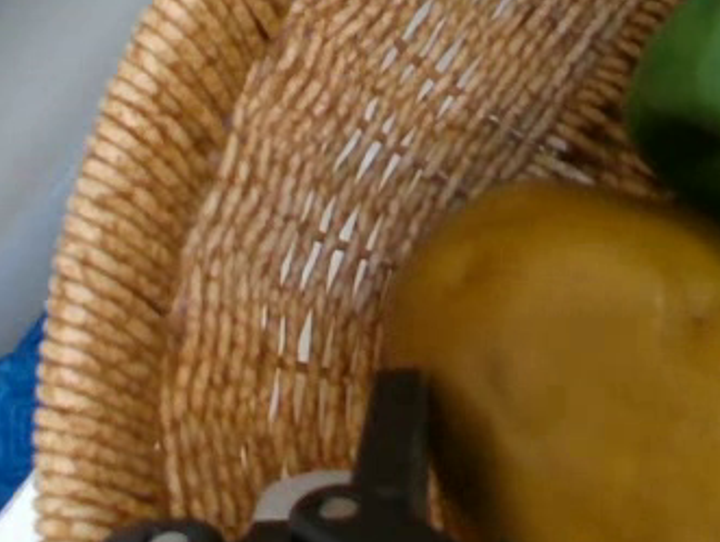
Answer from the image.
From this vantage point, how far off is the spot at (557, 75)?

Roughly 234 mm.

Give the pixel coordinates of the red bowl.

No red bowl in this image.

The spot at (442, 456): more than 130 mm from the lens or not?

Yes.

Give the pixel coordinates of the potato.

(640, 399)

